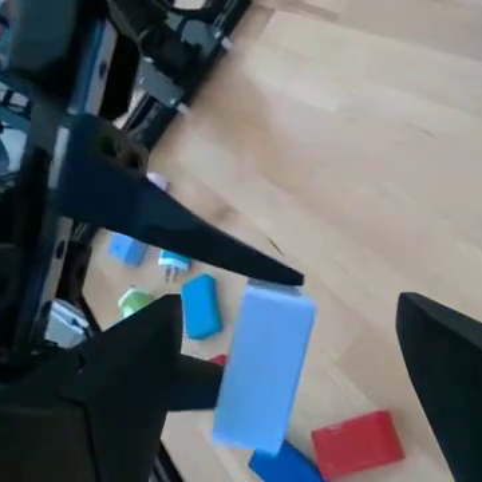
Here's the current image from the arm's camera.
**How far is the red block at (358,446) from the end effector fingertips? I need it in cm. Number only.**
25.6

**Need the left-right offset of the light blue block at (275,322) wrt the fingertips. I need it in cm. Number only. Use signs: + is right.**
-0.6

